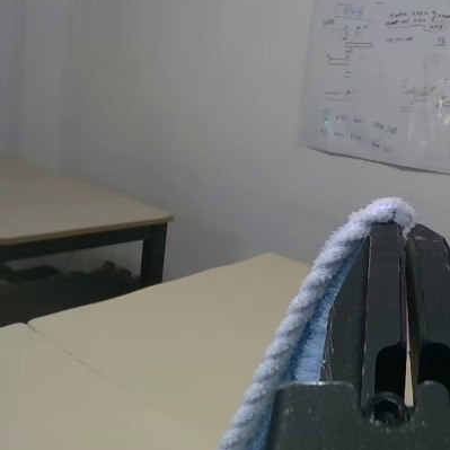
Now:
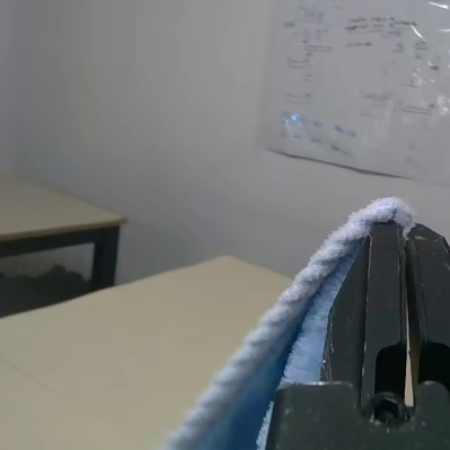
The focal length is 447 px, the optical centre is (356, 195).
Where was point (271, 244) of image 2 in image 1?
[312, 241]
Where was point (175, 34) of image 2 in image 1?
[216, 35]
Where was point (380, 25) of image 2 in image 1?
[421, 19]
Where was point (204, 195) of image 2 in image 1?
[246, 193]
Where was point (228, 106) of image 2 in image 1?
[269, 105]
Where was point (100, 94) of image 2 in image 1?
[146, 96]
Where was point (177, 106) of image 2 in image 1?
[219, 106]
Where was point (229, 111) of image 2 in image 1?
[270, 109]
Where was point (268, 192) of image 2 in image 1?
[309, 190]
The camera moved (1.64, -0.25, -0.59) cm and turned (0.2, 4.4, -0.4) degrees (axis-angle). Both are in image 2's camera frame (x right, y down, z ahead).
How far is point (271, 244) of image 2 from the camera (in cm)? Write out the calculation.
Same point in image 1: (312, 241)
Lens distortion: small
Corrected for the turn = (312, 241) rotated by (-0.2, -4.4, 0.4) degrees = (277, 243)
Disparity in x = 277 − 271 = 6 px, too small to triangulate
Depth by eye ≈ 109.8 cm
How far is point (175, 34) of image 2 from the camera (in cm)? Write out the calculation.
Same point in image 1: (216, 35)
Lens distortion: small
Corrected for the turn = (216, 35) rotated by (-0.2, -4.4, 0.4) degrees = (179, 31)
Disparity in x = 179 − 175 = 4 px, too small to triangulate
Depth by eye ≈ 114.2 cm
